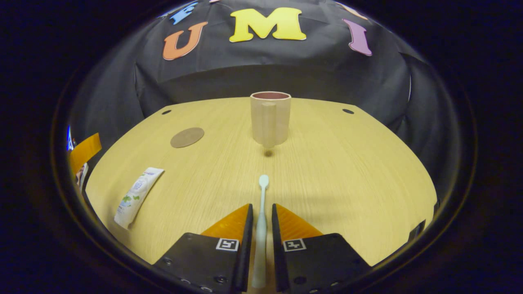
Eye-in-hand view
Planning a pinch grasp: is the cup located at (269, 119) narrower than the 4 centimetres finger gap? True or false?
false
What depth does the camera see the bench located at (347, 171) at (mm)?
It's roughly 185 millimetres from the lens.
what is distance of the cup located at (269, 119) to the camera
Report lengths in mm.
Somewhere near 180 millimetres.
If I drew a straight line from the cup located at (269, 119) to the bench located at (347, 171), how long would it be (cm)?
Close to 16.0 centimetres.
